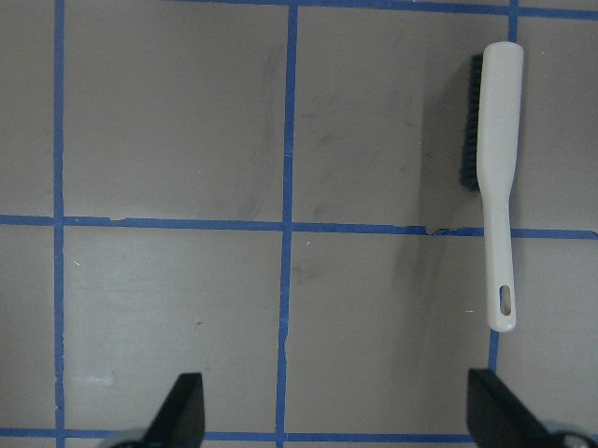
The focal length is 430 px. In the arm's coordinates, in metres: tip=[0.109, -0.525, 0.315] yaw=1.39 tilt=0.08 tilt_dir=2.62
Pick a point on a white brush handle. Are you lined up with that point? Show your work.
White brush handle: pixel (503, 56)
Where the gripper would land: (305, 272)
Offset right in the picture: about 0.193 m
Offset up in the picture: about 0.212 m
Picture right, in the arm's axes = (cos(yaw), sin(yaw)) = (cos(1.39), sin(1.39)) = (0.180, 0.984)
Picture up, in the arm's axes = (-sin(yaw), cos(yaw)) = (-0.984, 0.180)
Move = offset right * picture right + offset up * picture up = 0.193 * (0.180, 0.984) + 0.212 * (-0.984, 0.180) = (-0.174, 0.228) m
Target = tip + move = (0.109, -0.525) + (-0.174, 0.228) = (-0.065, -0.297) m
Length of the move = sqrt((-0.174)^2 + 0.228^2) = 0.287 m
Lined up (within 0.02 m)? 0.287 >= 0.02, so no
